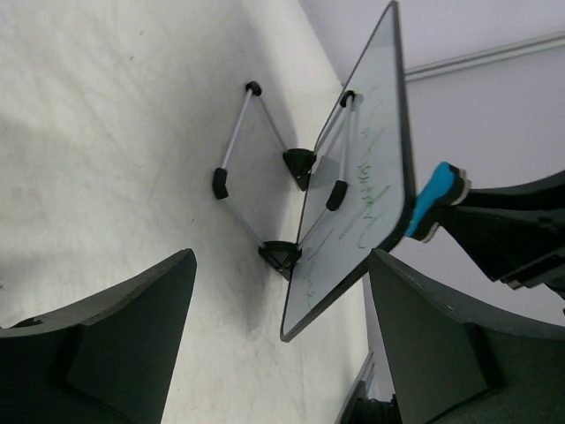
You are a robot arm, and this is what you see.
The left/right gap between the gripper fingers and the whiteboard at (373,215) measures 5.4 cm to the right.
